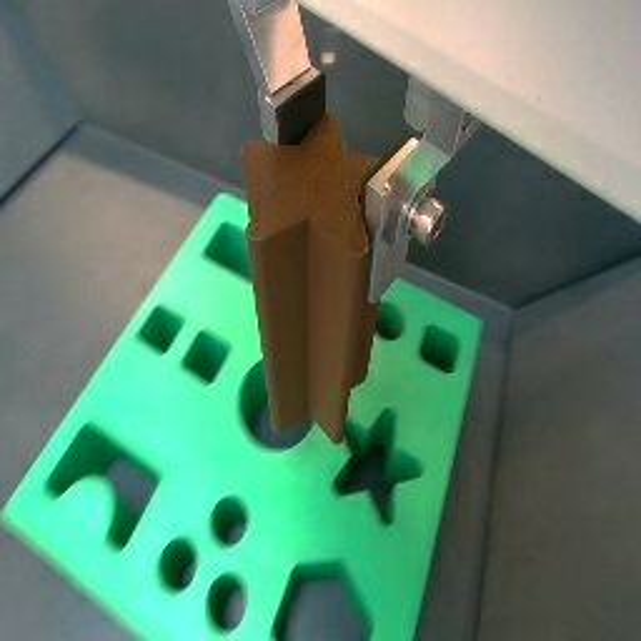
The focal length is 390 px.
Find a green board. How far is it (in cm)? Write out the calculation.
Position in the image: (158, 494)
Edge pixels: (97, 373), (434, 539)
Size in the image = √((434 − 97)² + (539 − 373)²) = 376 px
Actual size ≈ 22.9 cm
Depth = focal length × actual size ÷ size in the image = 390 × 22.9 ÷ 376 = 23.8 cm
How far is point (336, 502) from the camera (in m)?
0.23
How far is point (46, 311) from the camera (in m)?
0.34
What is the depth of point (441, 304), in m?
0.30
